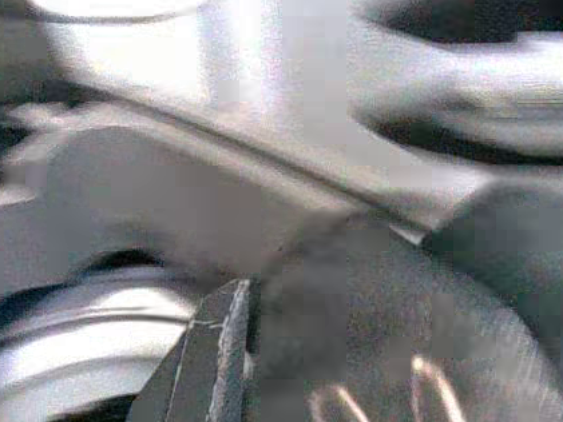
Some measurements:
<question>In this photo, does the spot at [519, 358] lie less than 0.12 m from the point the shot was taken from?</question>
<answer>Yes.</answer>
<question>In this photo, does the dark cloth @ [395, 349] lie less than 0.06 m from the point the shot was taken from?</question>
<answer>No.</answer>
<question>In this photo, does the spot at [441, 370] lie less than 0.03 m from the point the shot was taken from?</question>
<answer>No.</answer>
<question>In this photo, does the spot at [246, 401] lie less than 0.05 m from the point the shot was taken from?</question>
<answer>No.</answer>
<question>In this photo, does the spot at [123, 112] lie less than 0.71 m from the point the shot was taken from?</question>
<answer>Yes.</answer>
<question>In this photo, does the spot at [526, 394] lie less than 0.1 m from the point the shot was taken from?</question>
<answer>Yes.</answer>
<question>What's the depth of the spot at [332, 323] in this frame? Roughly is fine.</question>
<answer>About 0.10 m.</answer>
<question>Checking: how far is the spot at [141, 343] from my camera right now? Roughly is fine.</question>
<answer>About 0.40 m.</answer>
